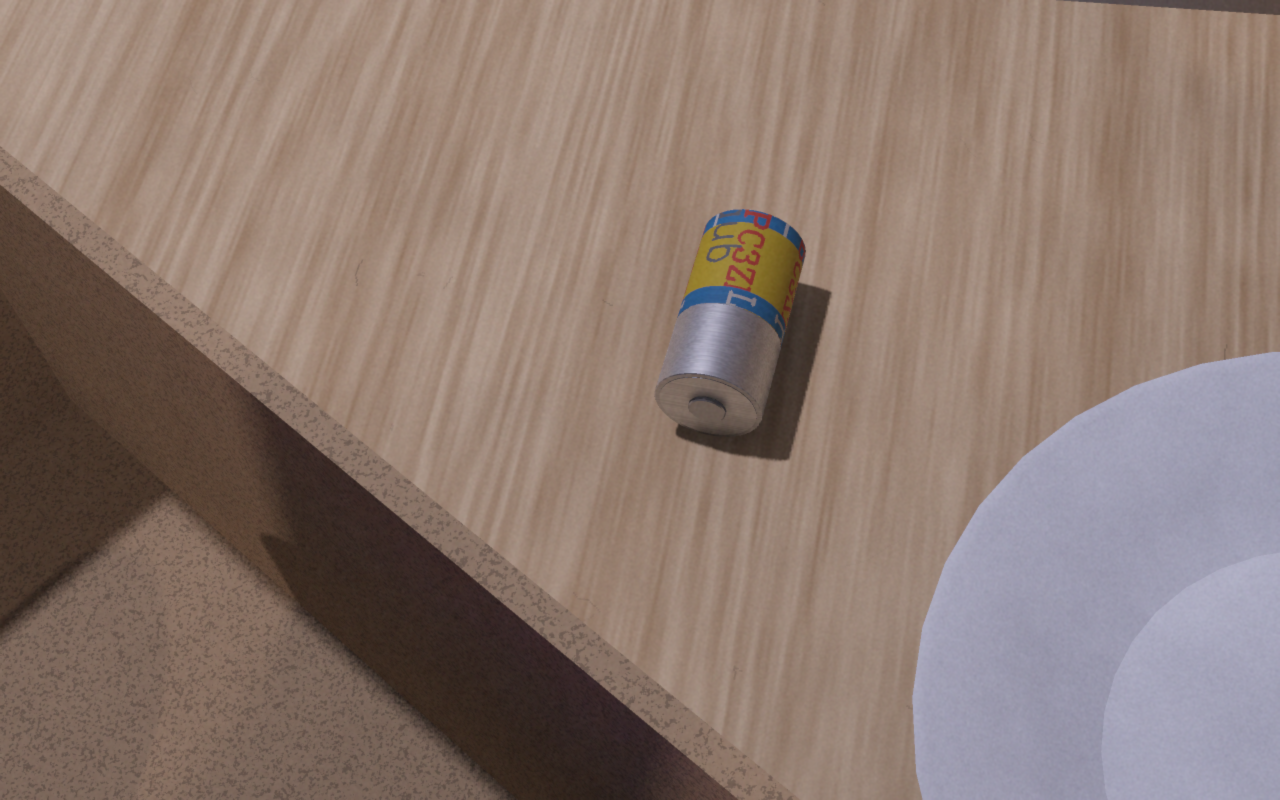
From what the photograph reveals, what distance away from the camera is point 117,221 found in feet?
1.61

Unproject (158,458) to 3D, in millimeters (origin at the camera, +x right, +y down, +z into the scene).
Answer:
(-111, 14, 420)

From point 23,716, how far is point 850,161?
0.810ft

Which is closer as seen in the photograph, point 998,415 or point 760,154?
point 998,415

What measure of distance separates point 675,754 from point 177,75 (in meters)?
0.32

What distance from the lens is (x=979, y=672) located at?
0.38m

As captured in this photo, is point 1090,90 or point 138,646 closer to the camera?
point 138,646

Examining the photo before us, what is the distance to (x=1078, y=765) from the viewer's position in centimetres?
37.6

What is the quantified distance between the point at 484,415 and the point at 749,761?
19.8cm

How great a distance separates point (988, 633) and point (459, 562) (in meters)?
0.14

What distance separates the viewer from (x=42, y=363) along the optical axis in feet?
1.45

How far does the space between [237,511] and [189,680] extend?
44 mm

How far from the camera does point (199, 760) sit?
1.305 ft

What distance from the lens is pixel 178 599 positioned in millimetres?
421

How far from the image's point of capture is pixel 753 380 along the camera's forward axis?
1.376 feet

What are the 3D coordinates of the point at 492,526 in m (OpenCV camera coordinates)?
(-0.035, 0.030, 0.428)

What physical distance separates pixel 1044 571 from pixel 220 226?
23.7 centimetres

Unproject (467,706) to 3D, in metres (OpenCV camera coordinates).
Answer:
(-0.034, 0.060, 0.356)

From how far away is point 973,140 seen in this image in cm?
48.1

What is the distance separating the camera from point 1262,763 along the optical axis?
37.6cm

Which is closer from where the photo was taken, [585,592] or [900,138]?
[585,592]
